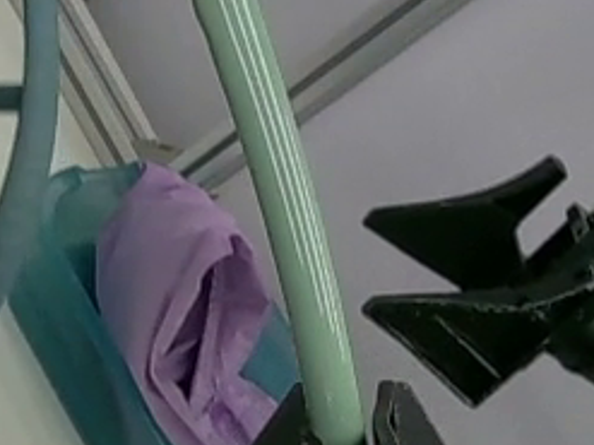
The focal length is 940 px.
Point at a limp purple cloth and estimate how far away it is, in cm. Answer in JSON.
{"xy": [181, 292], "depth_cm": 61.7}
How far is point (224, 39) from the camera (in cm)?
11.0
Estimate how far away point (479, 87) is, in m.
0.93
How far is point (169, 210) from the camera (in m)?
0.70
